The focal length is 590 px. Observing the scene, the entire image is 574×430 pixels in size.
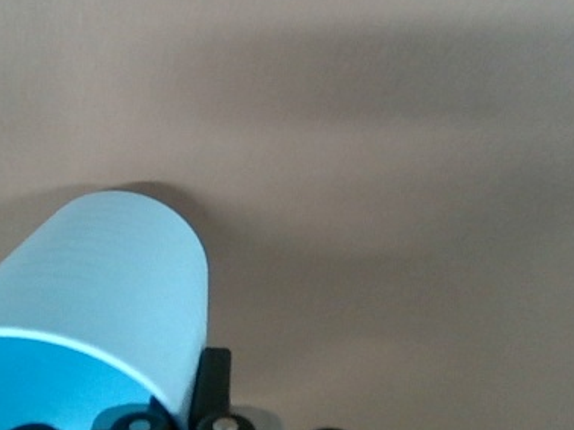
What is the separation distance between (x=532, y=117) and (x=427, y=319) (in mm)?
86

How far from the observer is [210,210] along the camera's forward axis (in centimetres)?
21.1

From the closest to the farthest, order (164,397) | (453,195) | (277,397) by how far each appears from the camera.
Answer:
1. (164,397)
2. (453,195)
3. (277,397)

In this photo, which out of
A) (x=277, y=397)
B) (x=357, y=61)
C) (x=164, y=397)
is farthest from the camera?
(x=277, y=397)

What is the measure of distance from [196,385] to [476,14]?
147 millimetres

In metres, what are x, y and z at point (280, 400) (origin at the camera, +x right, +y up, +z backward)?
(-0.003, -0.075, -0.246)

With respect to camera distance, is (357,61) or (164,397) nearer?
(164,397)

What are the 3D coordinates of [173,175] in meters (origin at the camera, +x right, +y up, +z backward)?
(-0.040, 0.014, -0.204)

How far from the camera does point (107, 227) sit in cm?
16.4

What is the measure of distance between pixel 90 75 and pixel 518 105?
0.483 ft

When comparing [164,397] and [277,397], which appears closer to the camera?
[164,397]

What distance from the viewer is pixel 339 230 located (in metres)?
0.220

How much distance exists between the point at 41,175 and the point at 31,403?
0.250 feet

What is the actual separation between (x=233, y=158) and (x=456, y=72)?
3.22 inches

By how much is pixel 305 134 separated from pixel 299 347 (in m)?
0.086

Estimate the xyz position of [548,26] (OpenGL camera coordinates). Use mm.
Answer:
(87, 63, -201)

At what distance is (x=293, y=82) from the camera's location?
0.197 meters

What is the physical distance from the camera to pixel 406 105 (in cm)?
20.5

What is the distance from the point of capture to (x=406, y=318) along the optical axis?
0.238 metres

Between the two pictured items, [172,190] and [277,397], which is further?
[277,397]

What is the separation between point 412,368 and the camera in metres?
0.247

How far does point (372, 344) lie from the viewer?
0.789 feet

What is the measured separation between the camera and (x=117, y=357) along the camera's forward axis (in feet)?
0.371
